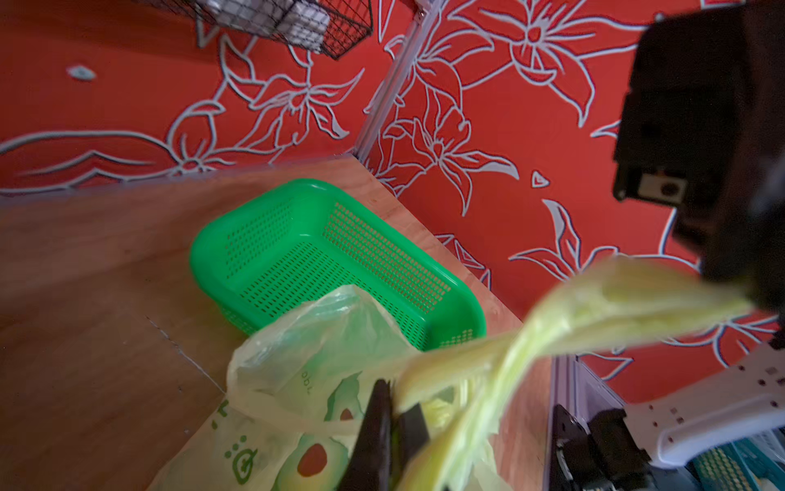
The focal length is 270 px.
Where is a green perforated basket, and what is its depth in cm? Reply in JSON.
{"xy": [301, 242], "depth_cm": 47.5}
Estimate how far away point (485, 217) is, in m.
0.720
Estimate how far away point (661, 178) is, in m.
0.110
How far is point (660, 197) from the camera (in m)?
0.113
